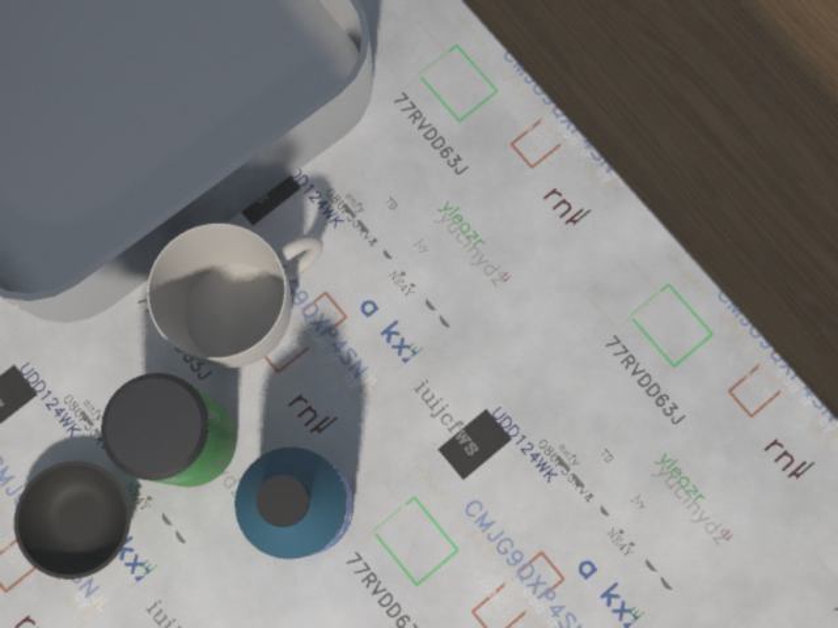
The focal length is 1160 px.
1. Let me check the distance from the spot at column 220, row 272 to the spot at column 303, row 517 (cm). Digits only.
23.4
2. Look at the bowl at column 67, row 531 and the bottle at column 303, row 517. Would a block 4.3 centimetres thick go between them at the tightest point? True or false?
True
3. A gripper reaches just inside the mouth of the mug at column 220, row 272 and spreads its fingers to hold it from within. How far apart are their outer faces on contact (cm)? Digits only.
8.8
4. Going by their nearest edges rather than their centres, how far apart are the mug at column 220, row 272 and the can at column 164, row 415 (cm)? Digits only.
1.7
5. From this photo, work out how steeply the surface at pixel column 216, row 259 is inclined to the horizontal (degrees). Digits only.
79
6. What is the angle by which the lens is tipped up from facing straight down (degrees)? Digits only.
10
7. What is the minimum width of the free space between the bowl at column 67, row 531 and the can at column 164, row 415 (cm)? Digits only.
2.0
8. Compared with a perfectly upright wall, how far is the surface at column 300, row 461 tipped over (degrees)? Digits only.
36
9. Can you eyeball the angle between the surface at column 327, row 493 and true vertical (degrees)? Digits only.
36
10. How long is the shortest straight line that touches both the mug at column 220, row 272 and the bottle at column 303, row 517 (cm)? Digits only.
6.7
